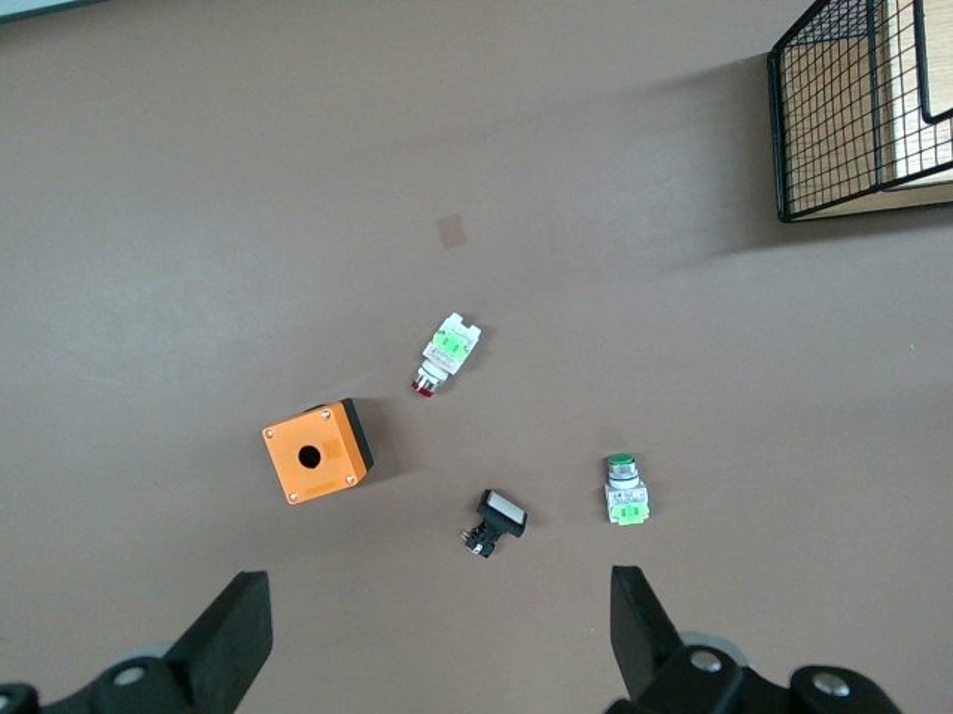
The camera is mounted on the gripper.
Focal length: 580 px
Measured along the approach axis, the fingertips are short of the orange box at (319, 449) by 36.7 centimetres.
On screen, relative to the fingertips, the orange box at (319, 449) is higher.
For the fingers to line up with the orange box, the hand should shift 14.0 centimetres to the left.
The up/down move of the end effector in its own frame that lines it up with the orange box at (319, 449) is 5.0 centimetres down.
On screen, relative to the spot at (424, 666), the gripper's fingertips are higher.
